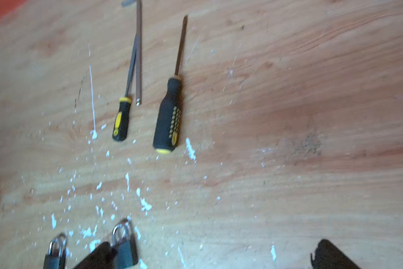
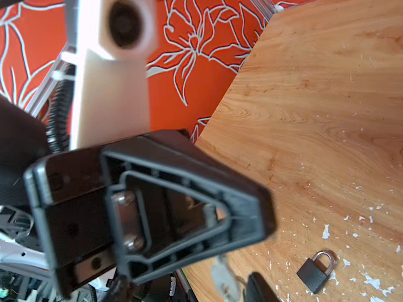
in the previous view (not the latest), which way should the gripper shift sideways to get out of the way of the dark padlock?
right
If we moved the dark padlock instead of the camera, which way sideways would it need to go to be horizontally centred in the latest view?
left
